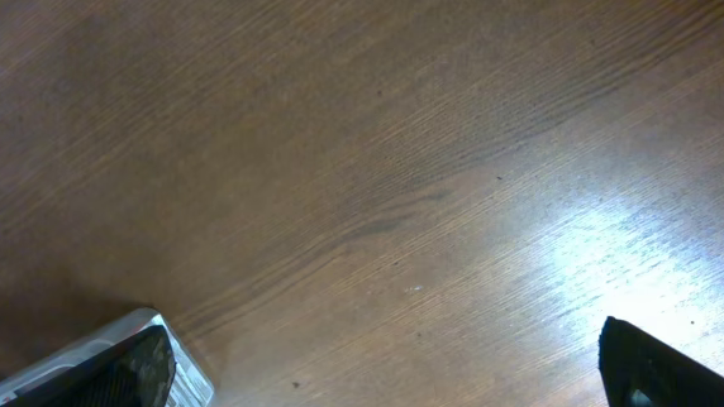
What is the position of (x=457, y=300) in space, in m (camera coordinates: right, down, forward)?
(0.085, 0.085, 0.362)

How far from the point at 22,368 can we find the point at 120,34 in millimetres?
324

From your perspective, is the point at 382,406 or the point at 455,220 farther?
the point at 382,406

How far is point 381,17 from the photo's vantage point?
0.314m

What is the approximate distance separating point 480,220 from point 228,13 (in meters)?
0.262

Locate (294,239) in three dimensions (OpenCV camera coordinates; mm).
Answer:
(-58, 31, 355)

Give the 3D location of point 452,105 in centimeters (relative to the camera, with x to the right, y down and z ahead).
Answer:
(7.3, -7.8, 32.6)

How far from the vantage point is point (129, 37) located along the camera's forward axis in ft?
1.065

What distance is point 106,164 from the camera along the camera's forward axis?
0.347 m

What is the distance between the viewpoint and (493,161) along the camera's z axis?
0.334 m

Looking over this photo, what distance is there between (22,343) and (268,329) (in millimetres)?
233

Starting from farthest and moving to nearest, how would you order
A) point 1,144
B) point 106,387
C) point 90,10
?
point 1,144 > point 90,10 > point 106,387

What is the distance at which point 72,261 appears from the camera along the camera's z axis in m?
0.367

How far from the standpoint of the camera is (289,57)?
323 mm

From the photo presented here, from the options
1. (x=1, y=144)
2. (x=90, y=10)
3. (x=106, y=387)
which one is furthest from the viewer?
(x=1, y=144)

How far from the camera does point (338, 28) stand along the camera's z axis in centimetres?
31.8

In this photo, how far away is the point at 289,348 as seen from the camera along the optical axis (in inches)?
14.88

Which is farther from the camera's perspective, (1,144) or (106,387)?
(1,144)

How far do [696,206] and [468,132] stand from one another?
204mm

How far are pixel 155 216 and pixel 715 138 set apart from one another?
0.470 meters

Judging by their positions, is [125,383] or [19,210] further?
[19,210]

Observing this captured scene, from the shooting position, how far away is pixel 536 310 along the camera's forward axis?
0.362 m

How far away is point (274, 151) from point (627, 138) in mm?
288
